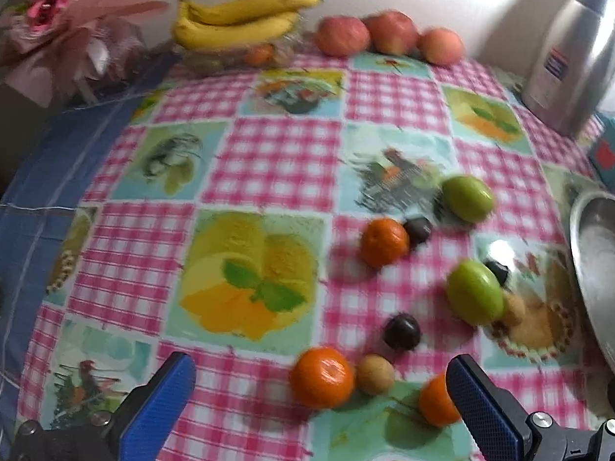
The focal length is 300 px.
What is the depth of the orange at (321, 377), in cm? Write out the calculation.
Real span ~ 4.0 cm
Edges: (289, 377), (354, 377)
Apparent span = 354 - 289 = 65 px
Depth = focal length * real span / apparent span = 300 * 4.0 / 65 = 18.5 cm
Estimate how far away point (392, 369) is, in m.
0.183
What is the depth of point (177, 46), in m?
0.319
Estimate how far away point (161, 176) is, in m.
0.280
